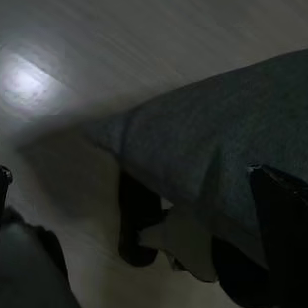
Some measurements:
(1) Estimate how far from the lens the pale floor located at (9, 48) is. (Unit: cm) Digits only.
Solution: 58.6
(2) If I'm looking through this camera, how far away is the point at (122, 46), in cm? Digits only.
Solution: 65.1
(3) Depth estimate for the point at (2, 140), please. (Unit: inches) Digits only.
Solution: 23.3
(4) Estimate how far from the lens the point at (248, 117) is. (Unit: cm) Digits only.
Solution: 18.5
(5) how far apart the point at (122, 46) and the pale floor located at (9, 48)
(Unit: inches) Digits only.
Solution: 7.2
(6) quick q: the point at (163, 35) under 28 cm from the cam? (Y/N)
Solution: N
